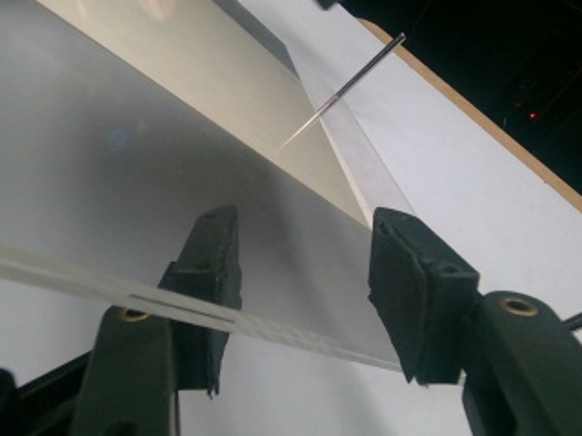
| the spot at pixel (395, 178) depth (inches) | 11.0 |
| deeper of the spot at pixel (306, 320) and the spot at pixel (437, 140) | spot at pixel (437, 140) |
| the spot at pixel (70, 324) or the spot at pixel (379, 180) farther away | spot at pixel (379, 180) |
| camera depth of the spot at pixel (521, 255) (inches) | 10.7 |
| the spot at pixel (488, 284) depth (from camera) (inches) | 9.2 |
